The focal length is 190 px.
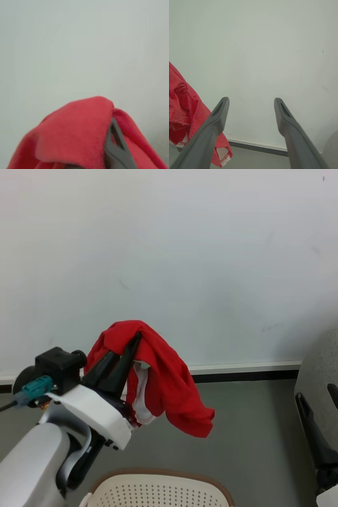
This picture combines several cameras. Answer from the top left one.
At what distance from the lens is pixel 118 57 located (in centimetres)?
62.7

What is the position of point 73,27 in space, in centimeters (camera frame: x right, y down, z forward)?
(-2.8, -15.7, 53.5)

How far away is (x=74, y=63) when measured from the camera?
1.834ft

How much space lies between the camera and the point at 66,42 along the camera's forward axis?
0.534 meters

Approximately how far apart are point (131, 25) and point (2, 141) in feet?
1.742

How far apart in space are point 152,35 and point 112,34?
17.7cm

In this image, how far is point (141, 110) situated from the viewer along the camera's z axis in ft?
2.432

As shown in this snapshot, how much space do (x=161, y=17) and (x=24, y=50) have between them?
488 mm

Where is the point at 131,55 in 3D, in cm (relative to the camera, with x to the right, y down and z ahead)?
(16.3, -10.0, 65.1)

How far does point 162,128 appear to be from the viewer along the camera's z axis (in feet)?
2.738

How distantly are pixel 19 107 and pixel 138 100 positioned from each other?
443 mm

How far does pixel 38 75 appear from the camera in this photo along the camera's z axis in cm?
51.7

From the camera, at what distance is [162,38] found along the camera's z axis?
699 millimetres

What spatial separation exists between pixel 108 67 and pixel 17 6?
0.308 metres

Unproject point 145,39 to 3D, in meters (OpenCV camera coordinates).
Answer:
(0.216, -0.158, 0.663)

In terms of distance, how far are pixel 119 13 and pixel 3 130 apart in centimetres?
48.3

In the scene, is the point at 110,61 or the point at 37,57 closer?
the point at 37,57

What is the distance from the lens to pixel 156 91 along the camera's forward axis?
2.469 ft

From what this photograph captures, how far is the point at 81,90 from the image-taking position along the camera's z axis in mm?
589
